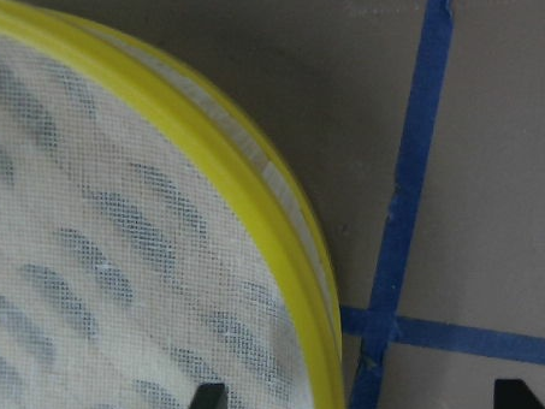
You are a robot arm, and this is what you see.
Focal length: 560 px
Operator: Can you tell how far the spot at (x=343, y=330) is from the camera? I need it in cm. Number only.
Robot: 19.3
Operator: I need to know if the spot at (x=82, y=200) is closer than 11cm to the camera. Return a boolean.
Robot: false
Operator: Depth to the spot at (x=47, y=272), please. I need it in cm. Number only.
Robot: 17.1
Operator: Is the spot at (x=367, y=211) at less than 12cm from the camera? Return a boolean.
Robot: false
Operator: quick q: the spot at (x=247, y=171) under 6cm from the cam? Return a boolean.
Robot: false
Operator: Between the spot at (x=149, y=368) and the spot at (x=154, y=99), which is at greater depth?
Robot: spot at (x=149, y=368)
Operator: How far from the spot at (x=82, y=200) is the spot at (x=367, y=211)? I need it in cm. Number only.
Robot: 8.8
